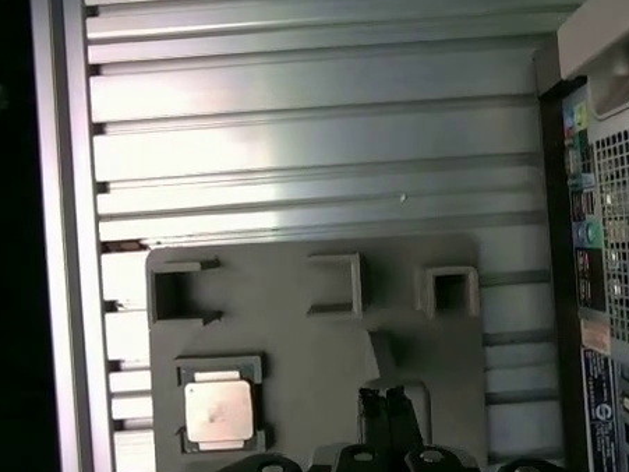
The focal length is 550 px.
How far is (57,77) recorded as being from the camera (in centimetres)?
38.3

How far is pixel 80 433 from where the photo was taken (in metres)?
0.381

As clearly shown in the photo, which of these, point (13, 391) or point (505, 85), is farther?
point (13, 391)

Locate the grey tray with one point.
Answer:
[315, 348]

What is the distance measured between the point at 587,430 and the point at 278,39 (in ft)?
1.069

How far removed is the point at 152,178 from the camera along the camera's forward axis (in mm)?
380

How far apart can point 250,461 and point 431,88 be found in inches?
11.99

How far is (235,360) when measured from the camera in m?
0.355

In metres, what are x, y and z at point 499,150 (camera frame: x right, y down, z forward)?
(0.124, -0.057, 0.361)

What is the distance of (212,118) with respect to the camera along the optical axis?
37.6cm

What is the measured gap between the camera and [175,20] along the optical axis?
37.8 centimetres

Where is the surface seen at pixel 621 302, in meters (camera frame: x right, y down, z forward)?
(0.166, 0.036, 0.286)

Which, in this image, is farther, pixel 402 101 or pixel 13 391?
pixel 13 391

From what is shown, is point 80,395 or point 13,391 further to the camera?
point 13,391

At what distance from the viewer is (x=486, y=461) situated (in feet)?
1.172

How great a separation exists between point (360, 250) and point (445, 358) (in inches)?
3.54

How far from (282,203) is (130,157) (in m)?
0.107

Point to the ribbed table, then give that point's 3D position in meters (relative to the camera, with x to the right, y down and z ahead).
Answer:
(329, 53), at (0.011, -0.122, 0.370)

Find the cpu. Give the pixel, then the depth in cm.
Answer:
(218, 414), 35.3 cm

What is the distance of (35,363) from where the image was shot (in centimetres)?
124.4
